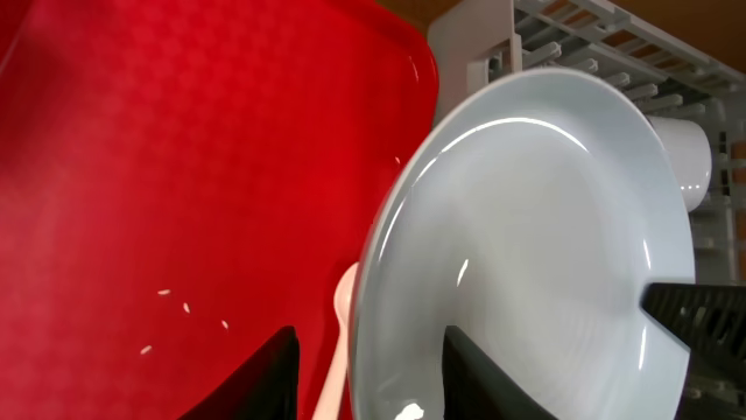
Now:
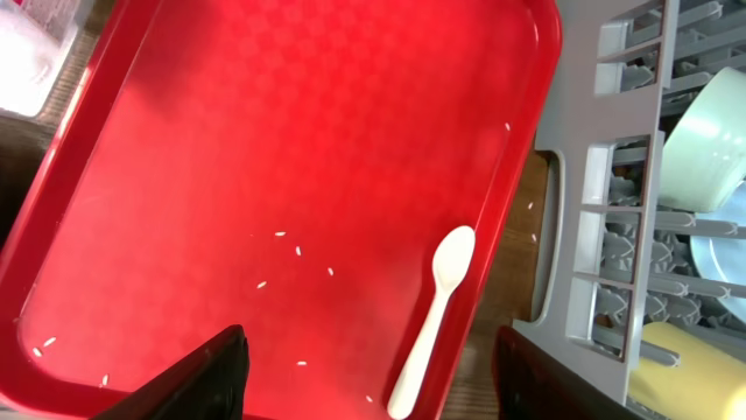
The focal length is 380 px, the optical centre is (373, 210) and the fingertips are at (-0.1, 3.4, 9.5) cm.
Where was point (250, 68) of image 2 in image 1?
[116, 125]
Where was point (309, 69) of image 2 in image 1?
[185, 122]
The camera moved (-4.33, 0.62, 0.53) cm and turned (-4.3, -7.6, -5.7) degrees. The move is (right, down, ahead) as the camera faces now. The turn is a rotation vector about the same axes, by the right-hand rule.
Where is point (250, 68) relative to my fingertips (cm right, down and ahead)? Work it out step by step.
Same point in image 1: (116, 125)
Lens distortion: small
With the camera's turn undone = (116, 125) rotated by (4.3, 7.6, 5.7) degrees = (190, 80)
Shift in x = 190 − 250 = -60 px
Pixels from centre = 190 − 373 = -183 px
Depth = (focal length × move right − pixels from centre × move ahead) / shift = (380 × (-4.33) − (-183) × 0.53) / (-60) = (-1645.4 − (-96.99)) / (-60) = -1548.41 / (-60) = 25.8 cm
Right of the camera ≈ -8.5 cm
Down from the camera ≈ -9.8 cm
Offset = (right, down, depth) − fingertips = (-8.5, -9.8, 25.8) − (-0.1, 3.4, 9.5) = (-8.4, -13.2, 16.3) cm
Would closing now pinch that exact spot? no
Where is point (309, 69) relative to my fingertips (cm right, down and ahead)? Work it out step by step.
Same point in image 1: (185, 122)
Lens distortion: small
With the camera's turn undone = (185, 122) rotated by (4.3, 7.6, 5.7) degrees = (251, 82)
Shift in x = 251 − 309 = -58 px
Pixels from centre = 251 − 373 = -122 px
Depth = (focal length × move right − pixels from centre × move ahead) / shift = (380 × (-4.33) − (-122) × 0.53) / (-58) = (-1645.4 − (-64.66)) / (-58) = -1580.74 / (-58) = 27.3 cm
Right of the camera ≈ -4.7 cm
Down from the camera ≈ -10.3 cm
Offset = (right, down, depth) − fingertips = (-4.7, -10.3, 27.3) − (-0.1, 3.4, 9.5) = (-4.6, -13.7, 17.8) cm
Would closing now pinch that exact spot? no
